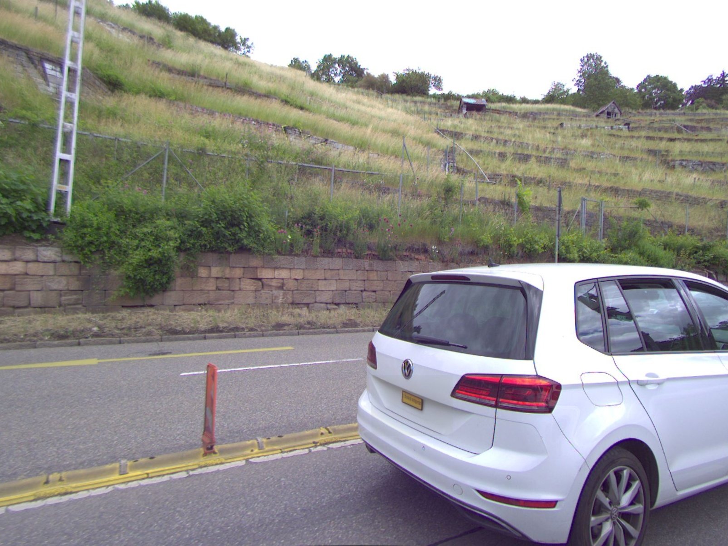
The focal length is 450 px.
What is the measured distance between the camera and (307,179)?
49.8 feet

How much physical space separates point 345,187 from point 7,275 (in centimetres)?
986

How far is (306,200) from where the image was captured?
14.5 metres

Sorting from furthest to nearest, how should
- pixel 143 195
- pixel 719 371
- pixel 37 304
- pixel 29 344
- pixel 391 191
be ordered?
pixel 391 191
pixel 143 195
pixel 37 304
pixel 29 344
pixel 719 371

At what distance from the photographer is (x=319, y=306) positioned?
11687 mm

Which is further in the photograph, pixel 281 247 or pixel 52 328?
pixel 281 247

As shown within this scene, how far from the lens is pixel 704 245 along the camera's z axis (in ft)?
64.0

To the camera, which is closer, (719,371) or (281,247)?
(719,371)

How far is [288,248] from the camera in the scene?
11.5 metres

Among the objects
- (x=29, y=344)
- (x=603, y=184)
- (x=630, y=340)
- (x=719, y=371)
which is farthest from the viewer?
(x=603, y=184)

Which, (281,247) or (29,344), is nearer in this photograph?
(29,344)

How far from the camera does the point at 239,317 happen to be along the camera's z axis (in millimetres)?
10265

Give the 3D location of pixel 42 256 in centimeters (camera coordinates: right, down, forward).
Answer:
(-628, -30, 870)

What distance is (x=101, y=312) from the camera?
9130 mm

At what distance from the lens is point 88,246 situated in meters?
8.97

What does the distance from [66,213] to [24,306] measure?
1.93m

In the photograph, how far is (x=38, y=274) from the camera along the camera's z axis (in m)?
8.66

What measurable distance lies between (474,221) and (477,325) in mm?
13967

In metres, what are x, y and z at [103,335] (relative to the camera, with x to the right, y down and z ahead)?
(-5.01, 1.15, 8.53)

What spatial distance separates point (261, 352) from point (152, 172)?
27.8 feet

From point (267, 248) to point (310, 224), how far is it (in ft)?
5.44

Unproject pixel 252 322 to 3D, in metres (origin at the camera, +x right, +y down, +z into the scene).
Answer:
(-2.56, 1.09, 10.22)

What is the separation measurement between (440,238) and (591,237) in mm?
7469
